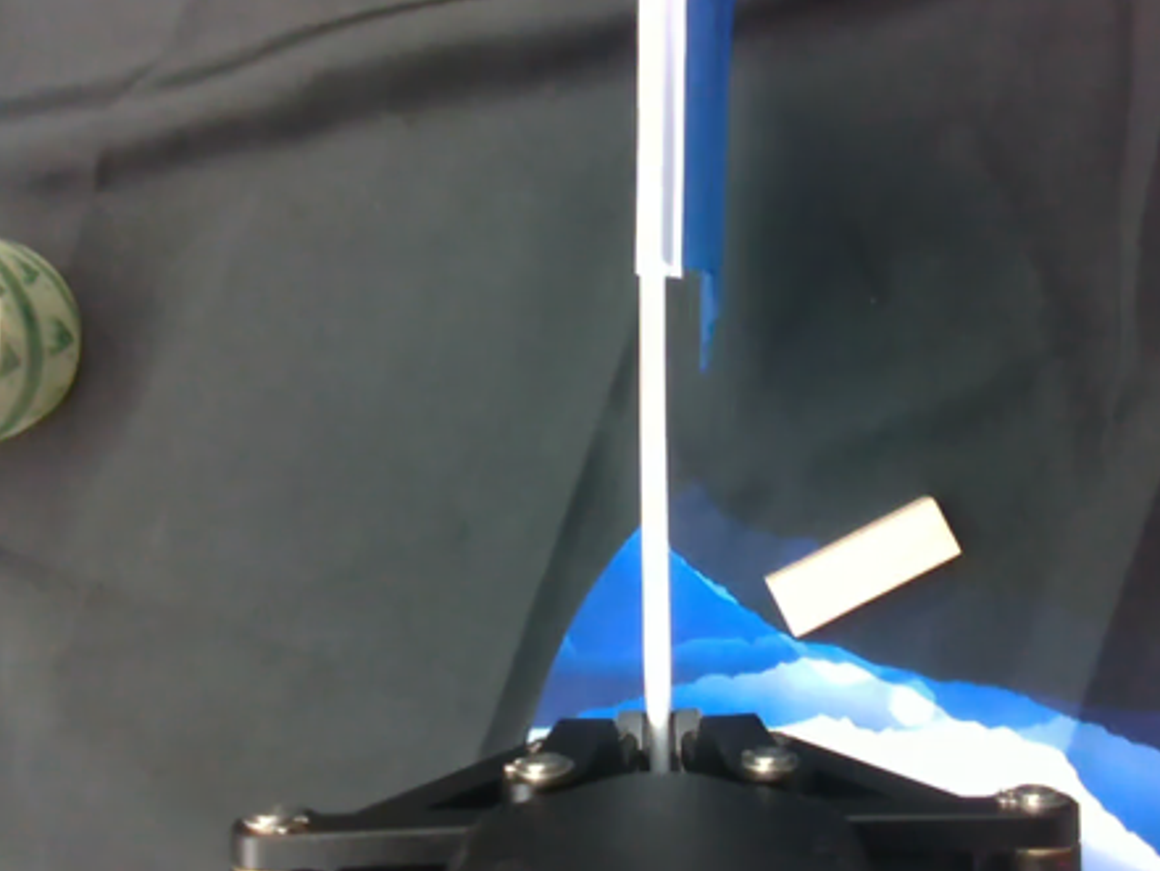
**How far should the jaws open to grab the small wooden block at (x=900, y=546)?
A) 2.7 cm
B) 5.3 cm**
A) 2.7 cm

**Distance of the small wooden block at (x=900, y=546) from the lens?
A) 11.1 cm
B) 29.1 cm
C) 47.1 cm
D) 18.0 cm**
C) 47.1 cm

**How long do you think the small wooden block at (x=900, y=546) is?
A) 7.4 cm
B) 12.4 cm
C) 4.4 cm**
A) 7.4 cm

